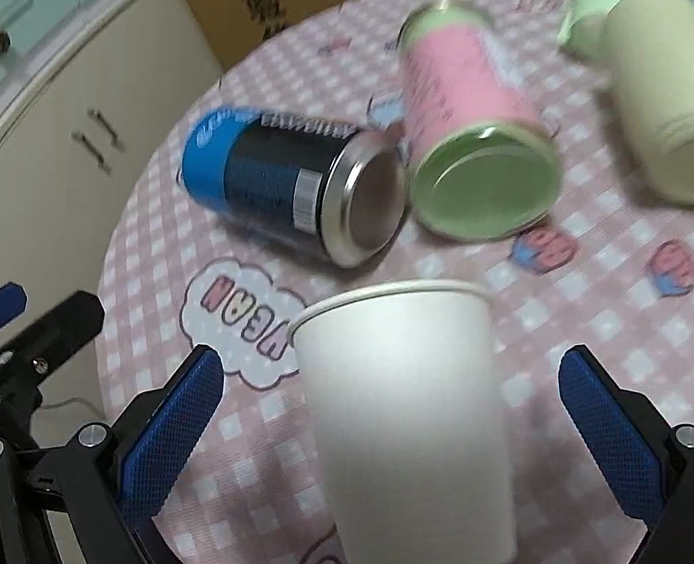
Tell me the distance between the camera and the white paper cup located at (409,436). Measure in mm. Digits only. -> 102
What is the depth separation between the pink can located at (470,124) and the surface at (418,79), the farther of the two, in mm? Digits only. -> 36
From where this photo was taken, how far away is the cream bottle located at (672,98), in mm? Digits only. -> 125
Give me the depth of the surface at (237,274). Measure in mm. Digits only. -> 234
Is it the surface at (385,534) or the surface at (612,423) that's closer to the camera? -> surface at (612,423)
